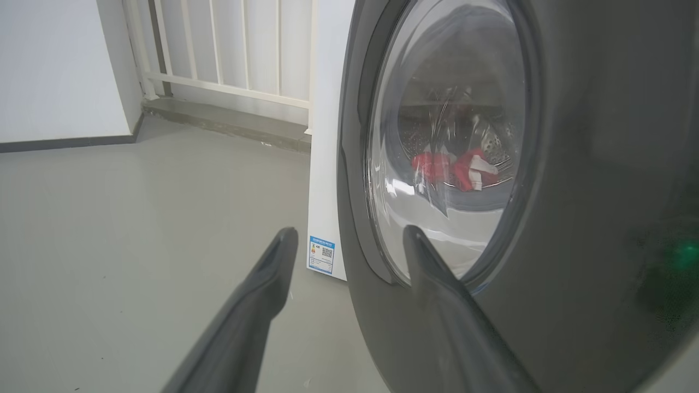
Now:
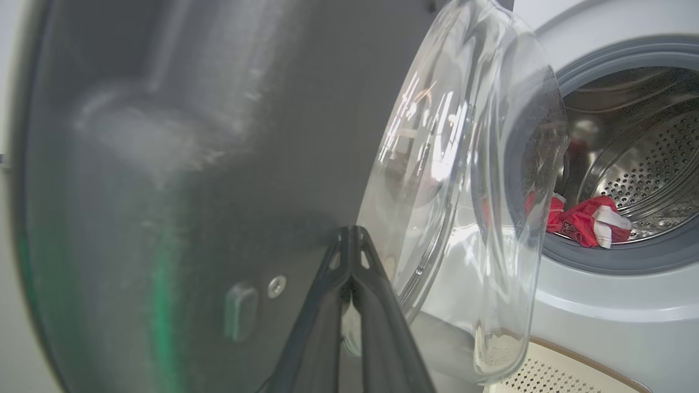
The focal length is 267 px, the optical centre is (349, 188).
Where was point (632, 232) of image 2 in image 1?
[500, 177]
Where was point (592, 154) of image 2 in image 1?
[475, 118]
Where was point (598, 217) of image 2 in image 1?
[471, 165]
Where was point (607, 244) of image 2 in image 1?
[479, 187]
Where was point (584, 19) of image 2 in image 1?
out of view
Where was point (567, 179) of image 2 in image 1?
[457, 140]
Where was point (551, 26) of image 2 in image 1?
out of view
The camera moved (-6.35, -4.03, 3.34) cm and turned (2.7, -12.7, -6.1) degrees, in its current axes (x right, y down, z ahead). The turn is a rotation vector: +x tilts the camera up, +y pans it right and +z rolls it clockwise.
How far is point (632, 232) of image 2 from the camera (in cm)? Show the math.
Same point in image 1: (500, 177)
Lens distortion: too large to triangulate
Depth ≈ 44.3 cm
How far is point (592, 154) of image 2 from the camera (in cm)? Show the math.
Same point in image 1: (475, 118)
Lens distortion: too large to triangulate
Depth ≈ 62.8 cm
